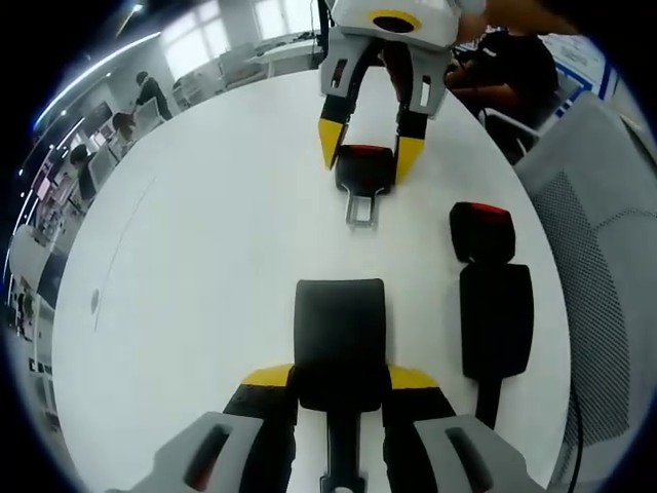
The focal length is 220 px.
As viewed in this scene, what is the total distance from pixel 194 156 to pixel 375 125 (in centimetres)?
28.2

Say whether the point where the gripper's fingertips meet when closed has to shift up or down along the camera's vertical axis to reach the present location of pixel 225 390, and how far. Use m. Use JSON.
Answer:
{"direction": "down", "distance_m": 0.035}

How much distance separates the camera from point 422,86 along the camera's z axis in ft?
0.402

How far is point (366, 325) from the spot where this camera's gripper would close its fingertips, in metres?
0.033

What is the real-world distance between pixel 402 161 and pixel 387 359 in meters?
0.159

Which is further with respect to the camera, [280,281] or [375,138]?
[375,138]

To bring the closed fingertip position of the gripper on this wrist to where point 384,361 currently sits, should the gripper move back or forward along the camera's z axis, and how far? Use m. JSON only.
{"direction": "back", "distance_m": 0.019}

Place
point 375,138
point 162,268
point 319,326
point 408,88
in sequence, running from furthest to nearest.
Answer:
point 375,138, point 162,268, point 408,88, point 319,326

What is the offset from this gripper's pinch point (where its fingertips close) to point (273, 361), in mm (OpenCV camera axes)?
(-46, 8, 15)

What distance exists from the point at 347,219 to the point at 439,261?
0.079 metres

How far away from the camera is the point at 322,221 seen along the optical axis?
17.5 centimetres

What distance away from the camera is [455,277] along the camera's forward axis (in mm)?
144

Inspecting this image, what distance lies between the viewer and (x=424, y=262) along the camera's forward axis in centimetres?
15.1

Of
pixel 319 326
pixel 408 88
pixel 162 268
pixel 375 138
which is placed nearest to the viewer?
pixel 319 326

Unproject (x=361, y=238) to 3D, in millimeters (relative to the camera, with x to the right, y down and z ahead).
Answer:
(18, -17, 165)

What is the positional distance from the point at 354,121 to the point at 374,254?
20.4 cm

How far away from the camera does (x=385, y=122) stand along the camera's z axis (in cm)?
24.3

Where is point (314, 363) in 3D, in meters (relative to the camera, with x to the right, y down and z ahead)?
(-0.011, 0.049, 0.096)

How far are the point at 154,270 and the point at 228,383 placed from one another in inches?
5.98

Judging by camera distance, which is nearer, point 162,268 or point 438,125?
point 162,268

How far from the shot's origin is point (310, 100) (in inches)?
11.90

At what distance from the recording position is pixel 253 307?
0.148m

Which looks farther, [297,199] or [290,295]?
[297,199]

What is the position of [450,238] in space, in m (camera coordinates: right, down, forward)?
(0.091, -0.018, 0.158)

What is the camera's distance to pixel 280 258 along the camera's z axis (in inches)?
6.44

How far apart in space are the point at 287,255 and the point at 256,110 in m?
0.334

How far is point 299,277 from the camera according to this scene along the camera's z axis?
0.155 meters
